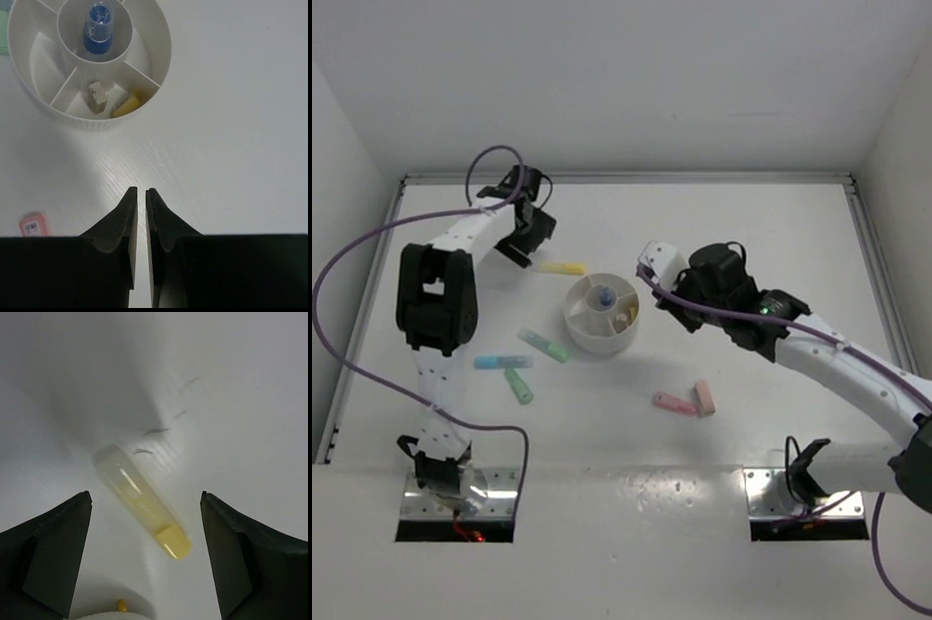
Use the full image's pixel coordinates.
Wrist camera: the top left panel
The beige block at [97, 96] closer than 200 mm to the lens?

Nope.

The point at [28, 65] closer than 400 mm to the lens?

Yep.

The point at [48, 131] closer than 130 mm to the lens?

Nope.

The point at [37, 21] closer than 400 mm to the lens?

Yep.

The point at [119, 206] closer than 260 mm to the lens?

Yep.

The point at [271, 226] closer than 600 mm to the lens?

Yep.

